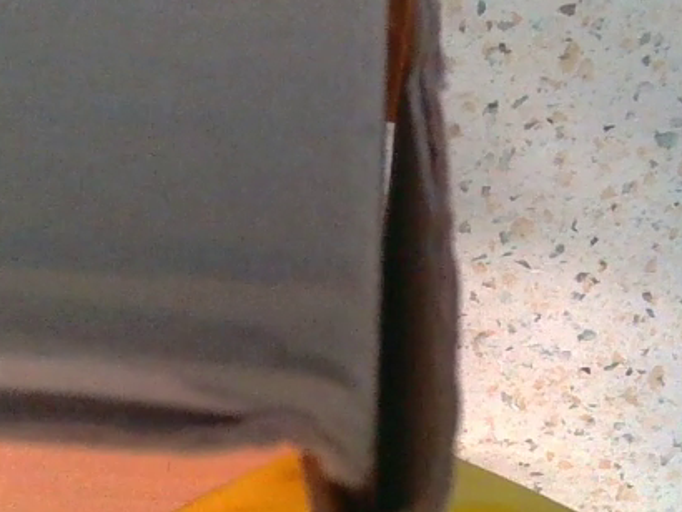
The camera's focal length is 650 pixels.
**the depth at the spot at pixel (x=644, y=4)?
a: 4.6 in
b: 8.2 in**
a: 4.6 in

**Depth check: which is nearer the camera, the spot at pixel (x=326, y=220) or the spot at pixel (x=612, y=258)?
a: the spot at pixel (x=612, y=258)
b: the spot at pixel (x=326, y=220)**
b: the spot at pixel (x=326, y=220)

**Camera-to-spot at pixel (x=328, y=457) range?
a: 1.8 in
b: 3.2 in**
b: 3.2 in

**Looking at this photo, what's the depth of the spot at pixel (x=631, y=368)?
a: 3.5 in
b: 5.5 in**
b: 5.5 in

**What's the as-the-crow-flies distance from the spot at pixel (x=328, y=457) to the spot at pixel (x=631, y=368)?
a: 5.4 in
b: 2.2 in
c: 8.5 in
d: 3.4 in**
d: 3.4 in

**At what distance from the camera does the spot at pixel (x=80, y=301) appear?
a: 0.8 in
b: 3.5 in
c: 1.7 in
d: 0.4 in**
b: 3.5 in

